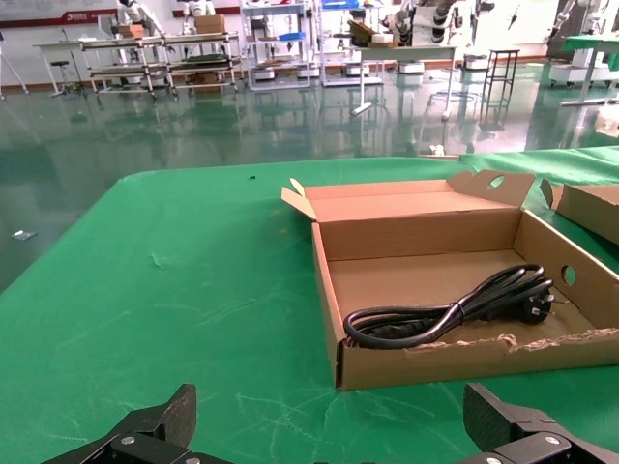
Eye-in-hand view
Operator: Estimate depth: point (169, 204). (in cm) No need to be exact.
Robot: 62 centimetres
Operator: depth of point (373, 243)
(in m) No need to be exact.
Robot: 0.45 metres
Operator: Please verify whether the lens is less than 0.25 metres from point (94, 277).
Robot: No
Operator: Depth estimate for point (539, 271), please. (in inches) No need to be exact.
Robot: 14 inches
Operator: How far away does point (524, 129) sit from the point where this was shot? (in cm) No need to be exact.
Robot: 318 centimetres
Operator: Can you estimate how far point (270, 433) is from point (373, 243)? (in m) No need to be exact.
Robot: 0.25 metres
